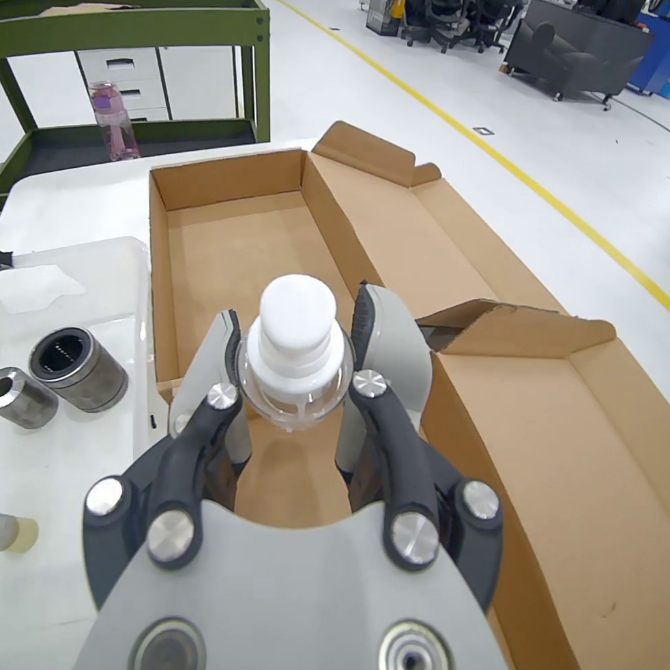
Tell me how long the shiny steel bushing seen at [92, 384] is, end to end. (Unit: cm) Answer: 8.3
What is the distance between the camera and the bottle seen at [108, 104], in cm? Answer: 70.9
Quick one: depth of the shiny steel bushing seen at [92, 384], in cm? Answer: 27.3
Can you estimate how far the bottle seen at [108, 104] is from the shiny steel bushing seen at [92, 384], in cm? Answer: 73.8
